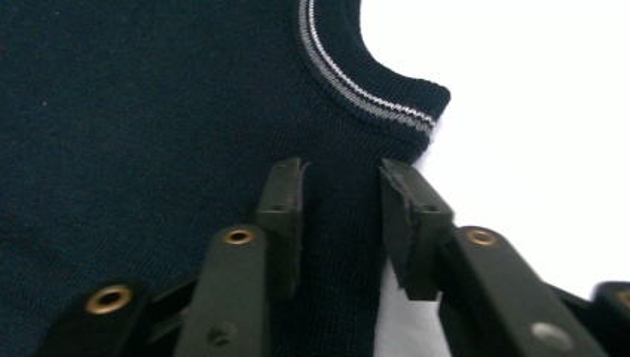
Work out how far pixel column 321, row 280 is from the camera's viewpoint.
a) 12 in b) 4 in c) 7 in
b
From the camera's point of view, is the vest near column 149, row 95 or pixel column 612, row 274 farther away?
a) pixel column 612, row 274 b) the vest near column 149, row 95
b
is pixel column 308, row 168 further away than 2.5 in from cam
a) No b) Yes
b
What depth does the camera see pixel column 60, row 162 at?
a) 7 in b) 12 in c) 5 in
c
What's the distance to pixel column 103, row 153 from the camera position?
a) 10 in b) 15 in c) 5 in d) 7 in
c
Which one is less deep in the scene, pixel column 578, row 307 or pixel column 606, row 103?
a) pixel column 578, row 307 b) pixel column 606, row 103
a
